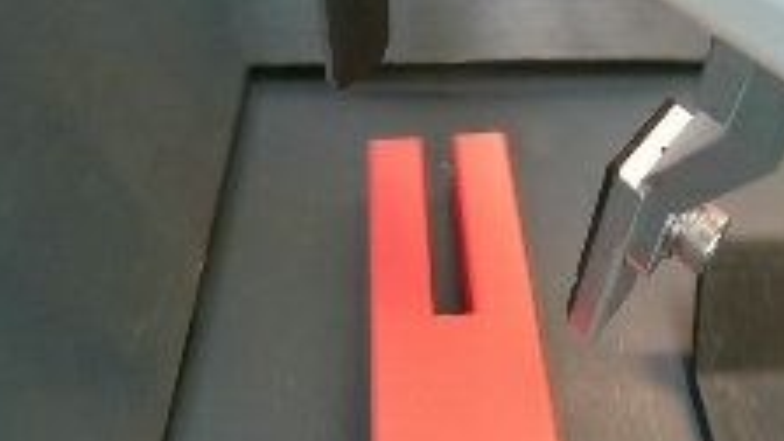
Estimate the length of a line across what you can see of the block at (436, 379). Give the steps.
Actual size ≈ 6.1 cm
Edges: (372, 384), (543, 371)
Apparent size = √((543 - 372)² + (384 - 371)²) = 171 px
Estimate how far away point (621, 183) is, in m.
0.107
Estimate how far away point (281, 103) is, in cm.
30.0
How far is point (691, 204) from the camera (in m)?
0.102
